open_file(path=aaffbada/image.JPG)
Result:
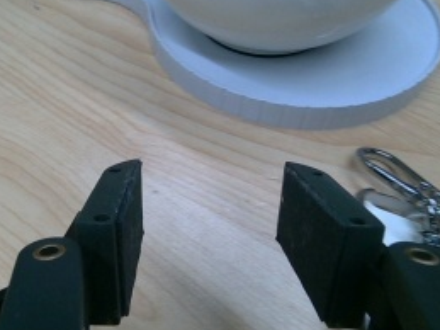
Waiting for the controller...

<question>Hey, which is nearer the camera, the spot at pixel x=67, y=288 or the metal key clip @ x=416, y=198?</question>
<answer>spot at pixel x=67, y=288</answer>
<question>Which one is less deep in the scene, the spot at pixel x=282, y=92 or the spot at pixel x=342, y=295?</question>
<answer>spot at pixel x=342, y=295</answer>
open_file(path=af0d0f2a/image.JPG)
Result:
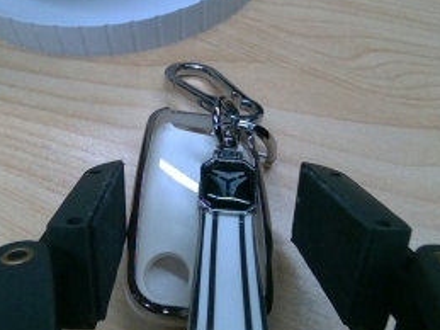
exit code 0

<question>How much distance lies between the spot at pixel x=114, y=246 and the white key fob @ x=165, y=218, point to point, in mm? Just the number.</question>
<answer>15</answer>
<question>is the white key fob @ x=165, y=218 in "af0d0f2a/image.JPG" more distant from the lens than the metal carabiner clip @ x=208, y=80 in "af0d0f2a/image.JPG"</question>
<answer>no</answer>
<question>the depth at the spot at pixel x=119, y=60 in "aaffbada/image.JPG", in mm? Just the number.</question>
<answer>210</answer>
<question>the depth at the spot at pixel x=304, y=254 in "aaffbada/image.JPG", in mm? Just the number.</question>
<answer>91</answer>
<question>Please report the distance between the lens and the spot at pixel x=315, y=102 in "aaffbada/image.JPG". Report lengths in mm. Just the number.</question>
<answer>179</answer>
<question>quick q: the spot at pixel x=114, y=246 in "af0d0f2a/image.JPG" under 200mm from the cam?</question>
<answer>yes</answer>
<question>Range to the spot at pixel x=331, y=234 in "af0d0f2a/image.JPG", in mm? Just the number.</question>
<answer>82</answer>
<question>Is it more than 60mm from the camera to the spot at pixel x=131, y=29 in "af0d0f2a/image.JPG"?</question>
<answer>yes</answer>
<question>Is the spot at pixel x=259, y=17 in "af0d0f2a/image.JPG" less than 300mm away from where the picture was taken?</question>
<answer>yes</answer>
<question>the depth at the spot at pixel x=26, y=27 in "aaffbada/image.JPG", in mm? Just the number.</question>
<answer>223</answer>
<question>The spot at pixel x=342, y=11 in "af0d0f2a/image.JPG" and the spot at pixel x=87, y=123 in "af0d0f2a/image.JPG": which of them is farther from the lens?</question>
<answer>spot at pixel x=342, y=11 in "af0d0f2a/image.JPG"</answer>
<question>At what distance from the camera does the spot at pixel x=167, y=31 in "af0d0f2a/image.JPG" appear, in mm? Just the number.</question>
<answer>152</answer>
